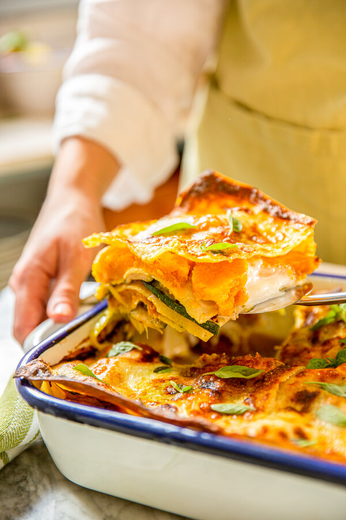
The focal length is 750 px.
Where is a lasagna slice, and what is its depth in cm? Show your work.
Position in the image: (203, 258)
Edge pixels: (99, 289), (313, 225)
Apparent size = sqrt((313 - 99)^2 + (289 - 225)^2) = 223 px
Real size: about 11.0 cm
Distance = focal length * real size / apparent size = 750 * 11.0 / 223 = 37.0 cm
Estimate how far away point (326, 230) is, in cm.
50.7
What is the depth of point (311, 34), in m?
0.476
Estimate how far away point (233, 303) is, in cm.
35.0
